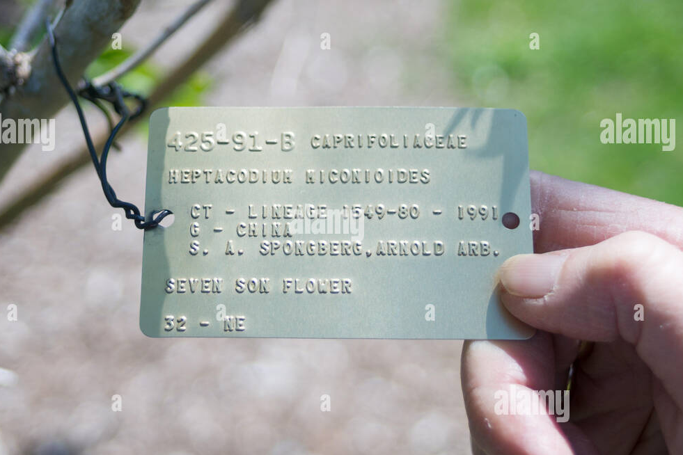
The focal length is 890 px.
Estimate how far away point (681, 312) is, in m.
0.184
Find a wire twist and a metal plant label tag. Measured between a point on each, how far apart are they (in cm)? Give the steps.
Wire twist: pixel (124, 115), depth ~ 19.5 cm
Metal plant label tag: pixel (334, 221), depth ~ 20.0 cm
Difference in the image plane ~ 5.1 cm
Depth difference = 20.0 - 19.5 = 0.5 cm
Total distance = sqrt(difference in the image plane**2 + depth difference**2) = sqrt(5.1**2 + 0.5**2) = 5.1 cm
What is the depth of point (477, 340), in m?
0.203
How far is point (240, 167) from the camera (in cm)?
20.1
